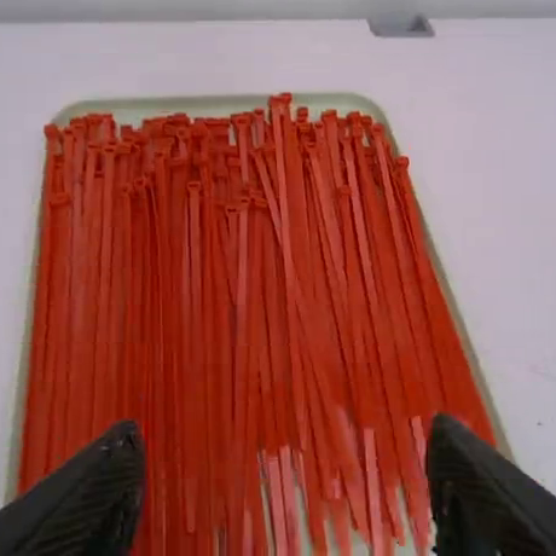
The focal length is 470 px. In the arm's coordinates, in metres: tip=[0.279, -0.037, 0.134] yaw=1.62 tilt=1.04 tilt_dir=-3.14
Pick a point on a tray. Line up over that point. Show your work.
Tray: at (116, 108)
Where the gripper would land: (256, 522)
Error right in the picture ≈ -0.121 m
Error up in the picture ≈ 0.288 m
Picture right, in the arm's axes = (cos(yaw), sin(yaw)) = (cos(1.62), sin(1.62)) = (-0.049, 0.999)
Picture up, in the arm's axes = (-sin(yaw), cos(yaw)) = (-0.999, -0.049)
Move = error right × picture right + error up × picture up = -0.121 × (-0.049, 0.999) + 0.288 × (-0.999, -0.049) = (-0.282, -0.135) m
New position = tip + move = (0.279, -0.037) + (-0.282, -0.135) = (-0.003, -0.172) m
Length of the move = √((-0.282)² + (-0.135)²) = 0.313 m
Lined up already (within 0.02 m)? 0.313 ≥ 0.02, so no
